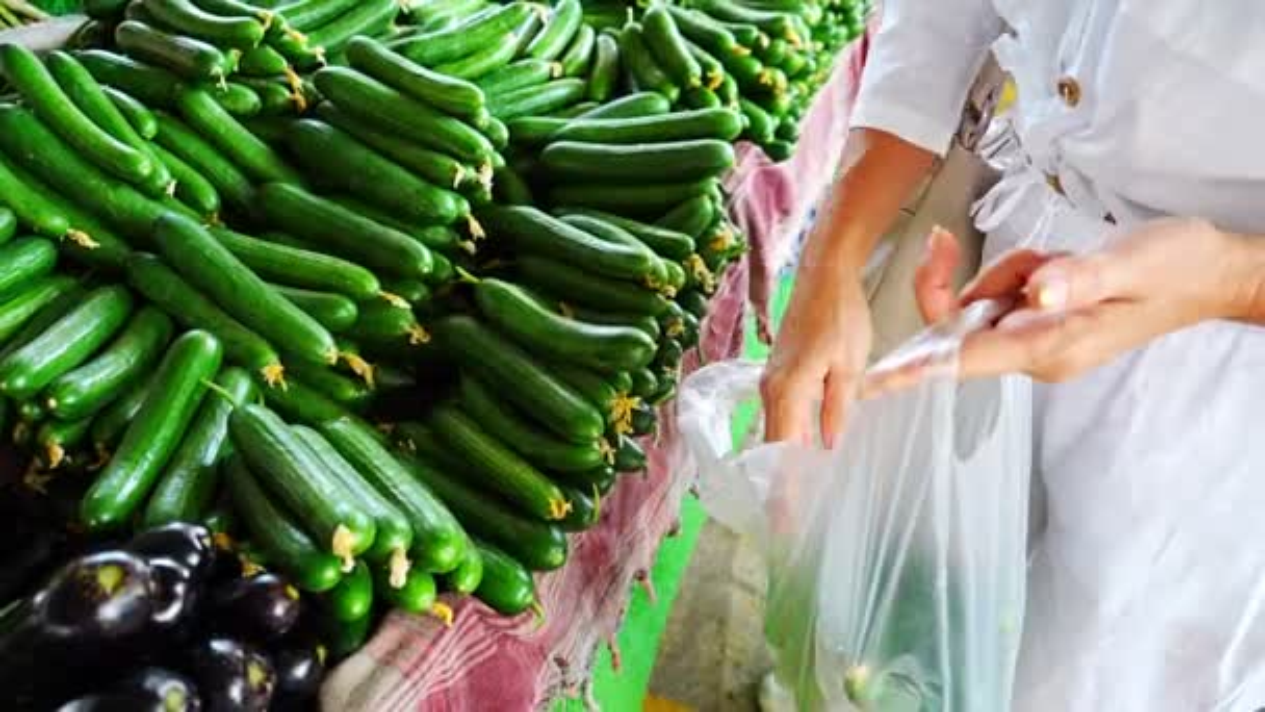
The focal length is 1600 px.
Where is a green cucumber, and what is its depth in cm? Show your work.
Position in the image: (152, 431)
Opposite edges: (94, 529), (209, 334)
Size in the image = sqrt((209 - 94)^2 + (529 - 334)^2) = 226 px
Actual size: about 15.1 cm
Distance = focal length * actual size / size in the image = 1600 * 15.1 / 226 = 106.9 cm
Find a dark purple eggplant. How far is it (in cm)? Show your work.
Position in the image: (98, 600)
Opposite edges: (38, 617), (152, 583)
Size in the image = sqrt((152 - 38)^2 + (617 - 583)^2) = 119 px
Actual size: about 6.5 cm
Distance = focal length * actual size / size in the image = 1600 * 6.5 / 119 = 87.4 cm
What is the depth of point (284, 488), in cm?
101.7
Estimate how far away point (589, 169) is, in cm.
142.3
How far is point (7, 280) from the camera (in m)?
1.129
